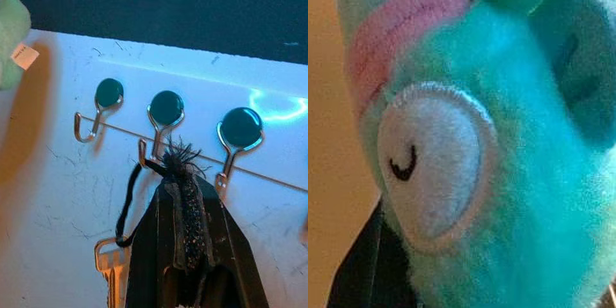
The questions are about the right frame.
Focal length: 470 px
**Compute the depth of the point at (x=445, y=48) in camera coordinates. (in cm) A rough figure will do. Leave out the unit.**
6

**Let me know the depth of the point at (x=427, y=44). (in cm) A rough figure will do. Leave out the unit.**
6

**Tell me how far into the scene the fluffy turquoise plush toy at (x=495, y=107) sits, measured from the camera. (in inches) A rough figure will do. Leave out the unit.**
2

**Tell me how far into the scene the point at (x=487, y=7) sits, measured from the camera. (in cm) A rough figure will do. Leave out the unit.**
6

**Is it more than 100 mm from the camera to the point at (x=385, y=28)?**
No

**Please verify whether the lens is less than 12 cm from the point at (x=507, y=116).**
Yes

